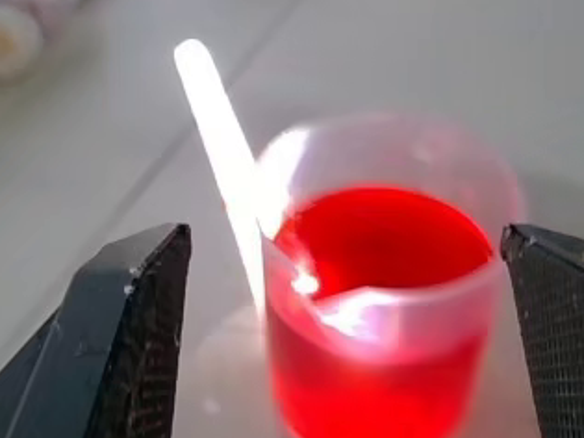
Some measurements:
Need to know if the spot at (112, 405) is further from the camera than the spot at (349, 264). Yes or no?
No.

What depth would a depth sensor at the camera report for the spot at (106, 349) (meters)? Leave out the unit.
0.066

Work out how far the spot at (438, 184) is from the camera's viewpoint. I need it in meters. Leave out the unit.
0.284

